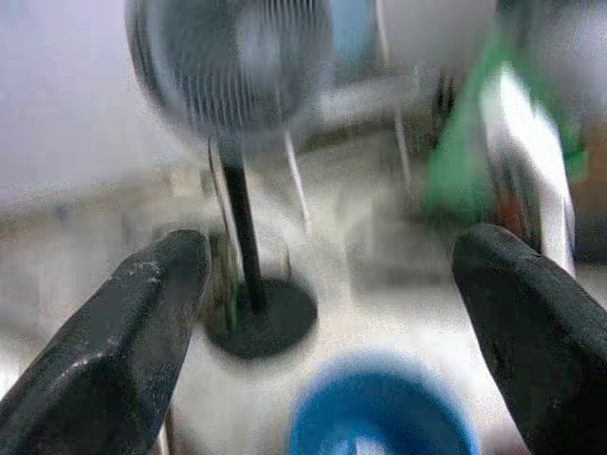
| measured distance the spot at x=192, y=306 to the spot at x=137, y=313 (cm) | 2.8 |
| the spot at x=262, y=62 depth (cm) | 47.0 |
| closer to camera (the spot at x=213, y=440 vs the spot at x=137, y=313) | spot at x=137, y=313 |
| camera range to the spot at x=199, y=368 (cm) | 85.0 |
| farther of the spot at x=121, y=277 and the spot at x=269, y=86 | spot at x=269, y=86 |
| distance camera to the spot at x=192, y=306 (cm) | 9.1 |
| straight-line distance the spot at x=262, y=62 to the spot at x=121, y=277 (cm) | 45.3 |
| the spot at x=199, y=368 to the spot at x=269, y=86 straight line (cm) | 63.4 |
